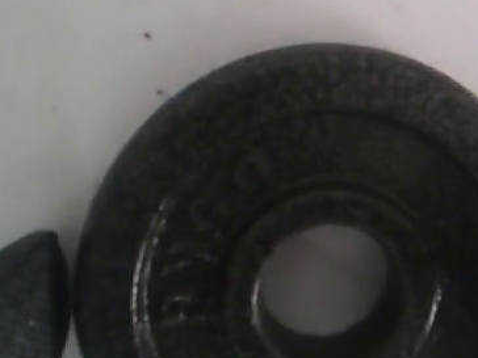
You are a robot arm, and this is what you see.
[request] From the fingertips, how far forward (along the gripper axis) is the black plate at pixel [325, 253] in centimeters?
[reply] 1.5 centimeters
